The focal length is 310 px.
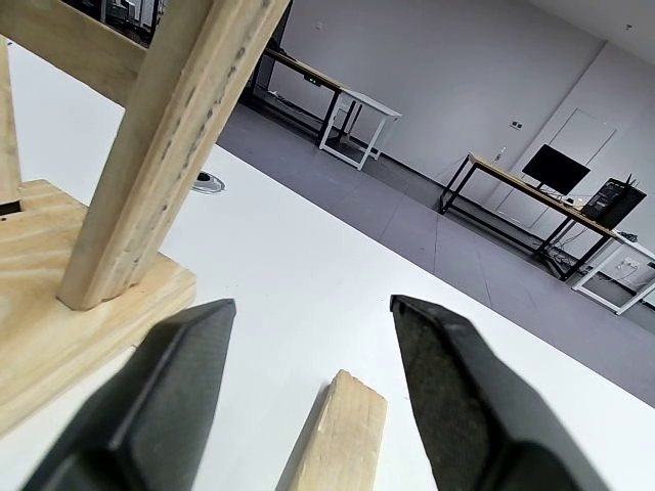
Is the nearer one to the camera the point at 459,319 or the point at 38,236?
the point at 459,319

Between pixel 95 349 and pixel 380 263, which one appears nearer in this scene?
pixel 95 349

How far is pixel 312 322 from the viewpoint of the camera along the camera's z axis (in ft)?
0.823

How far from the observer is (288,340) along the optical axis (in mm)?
228

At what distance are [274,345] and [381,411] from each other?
8.5 cm

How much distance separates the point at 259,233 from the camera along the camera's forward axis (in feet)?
1.055

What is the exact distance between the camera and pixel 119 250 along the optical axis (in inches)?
5.51

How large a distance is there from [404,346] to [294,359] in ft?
0.459

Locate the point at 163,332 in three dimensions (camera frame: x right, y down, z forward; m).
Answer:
(-0.036, 0.015, 0.069)

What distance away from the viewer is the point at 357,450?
152 millimetres

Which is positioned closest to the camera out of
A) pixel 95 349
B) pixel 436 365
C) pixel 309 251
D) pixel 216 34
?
pixel 436 365

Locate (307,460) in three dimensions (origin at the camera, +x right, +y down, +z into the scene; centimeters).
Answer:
(-0.8, 8.8, 14.2)

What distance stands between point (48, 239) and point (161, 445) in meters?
0.186

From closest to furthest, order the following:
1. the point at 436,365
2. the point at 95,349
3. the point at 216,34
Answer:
the point at 436,365 → the point at 216,34 → the point at 95,349

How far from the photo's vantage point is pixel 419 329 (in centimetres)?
7.9

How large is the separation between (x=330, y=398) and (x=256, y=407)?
0.044 metres

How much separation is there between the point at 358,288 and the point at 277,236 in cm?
10.2

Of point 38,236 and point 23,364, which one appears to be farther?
point 38,236

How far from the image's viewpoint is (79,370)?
150 millimetres

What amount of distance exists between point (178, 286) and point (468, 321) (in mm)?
178

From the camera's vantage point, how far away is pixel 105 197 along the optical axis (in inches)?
5.08

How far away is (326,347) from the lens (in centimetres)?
23.6

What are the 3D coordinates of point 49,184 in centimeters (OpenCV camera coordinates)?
(-19.3, -5.8, 21.7)
